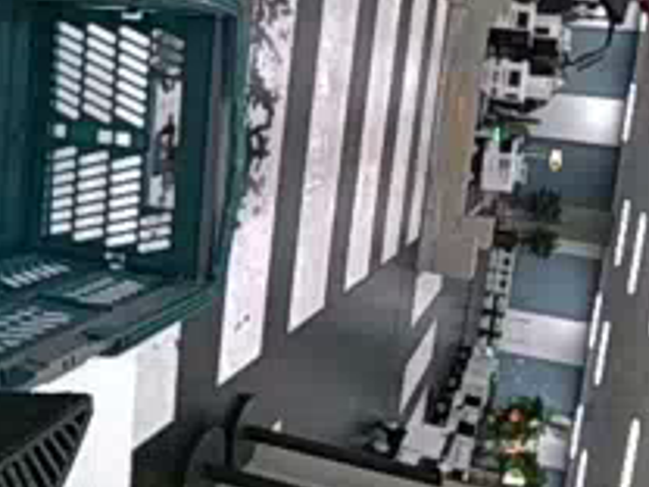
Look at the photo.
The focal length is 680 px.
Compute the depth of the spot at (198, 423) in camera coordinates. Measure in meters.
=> 2.64 m
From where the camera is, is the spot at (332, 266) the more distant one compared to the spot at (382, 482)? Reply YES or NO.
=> YES
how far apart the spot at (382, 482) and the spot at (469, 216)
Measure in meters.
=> 6.02 m
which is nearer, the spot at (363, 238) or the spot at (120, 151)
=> the spot at (120, 151)
